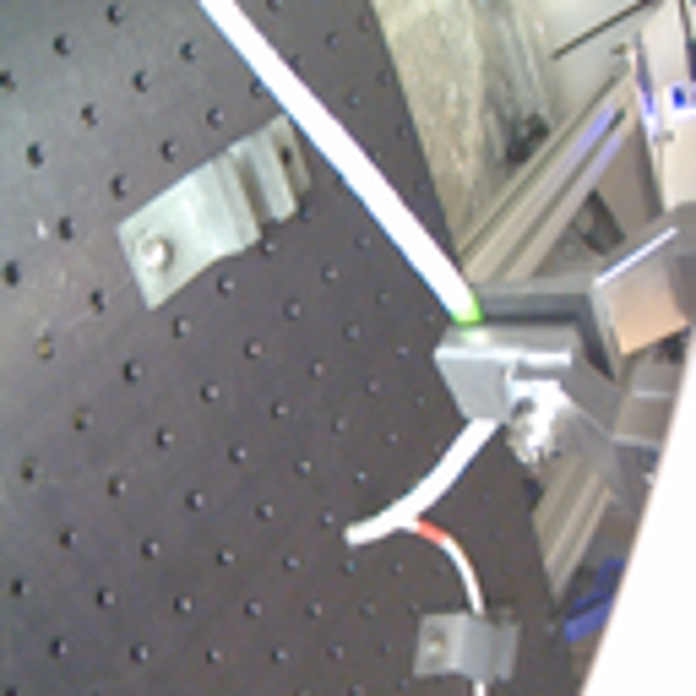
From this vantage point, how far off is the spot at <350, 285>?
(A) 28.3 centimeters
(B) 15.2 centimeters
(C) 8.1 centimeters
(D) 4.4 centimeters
A

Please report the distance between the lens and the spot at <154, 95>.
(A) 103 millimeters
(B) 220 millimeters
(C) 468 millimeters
B

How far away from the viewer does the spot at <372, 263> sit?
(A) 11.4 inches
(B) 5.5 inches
A

